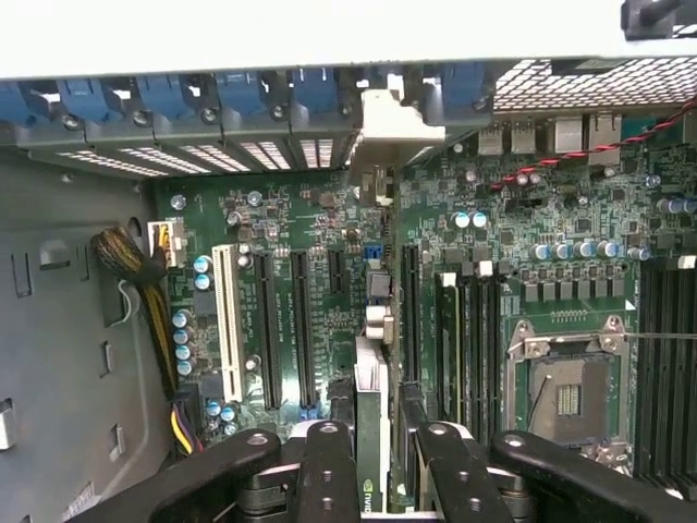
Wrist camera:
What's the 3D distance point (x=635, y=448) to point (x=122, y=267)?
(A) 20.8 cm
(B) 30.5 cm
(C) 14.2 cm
(B)
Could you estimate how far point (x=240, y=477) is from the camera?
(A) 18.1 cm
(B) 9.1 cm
(B)
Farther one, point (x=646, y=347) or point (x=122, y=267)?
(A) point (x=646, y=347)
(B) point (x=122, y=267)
(A)
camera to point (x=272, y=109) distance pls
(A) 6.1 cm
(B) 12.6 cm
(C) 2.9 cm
(B)
